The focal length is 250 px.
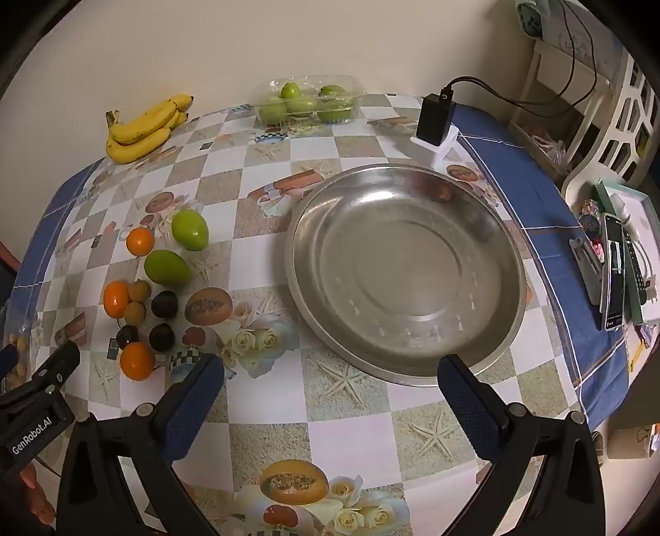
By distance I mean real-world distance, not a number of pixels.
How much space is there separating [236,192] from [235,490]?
1.067ft

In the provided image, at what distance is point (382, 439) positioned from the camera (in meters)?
0.170

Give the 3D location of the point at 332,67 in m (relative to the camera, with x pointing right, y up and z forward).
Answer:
(0.008, 0.444, 0.380)

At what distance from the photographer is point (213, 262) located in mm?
248

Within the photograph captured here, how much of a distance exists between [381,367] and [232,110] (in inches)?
21.72

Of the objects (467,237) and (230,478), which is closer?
(230,478)

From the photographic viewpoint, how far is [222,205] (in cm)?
28.4

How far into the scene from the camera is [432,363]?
7.65 inches

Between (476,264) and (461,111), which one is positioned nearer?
(476,264)

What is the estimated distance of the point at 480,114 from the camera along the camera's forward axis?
0.430 metres

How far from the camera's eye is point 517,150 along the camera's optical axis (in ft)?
1.191

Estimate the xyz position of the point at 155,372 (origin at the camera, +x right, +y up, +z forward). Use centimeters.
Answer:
(-16.9, -8.6, 19.3)

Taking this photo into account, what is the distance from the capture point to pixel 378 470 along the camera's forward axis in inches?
6.19

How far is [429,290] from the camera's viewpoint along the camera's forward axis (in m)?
0.229

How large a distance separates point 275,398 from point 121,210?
0.378 metres

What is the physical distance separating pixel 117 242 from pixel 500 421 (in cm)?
43.0

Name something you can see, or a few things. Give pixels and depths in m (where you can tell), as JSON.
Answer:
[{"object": "white tray", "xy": [644, 231]}, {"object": "white stand", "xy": [445, 149], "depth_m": 0.309}]

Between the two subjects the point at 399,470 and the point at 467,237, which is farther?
the point at 467,237
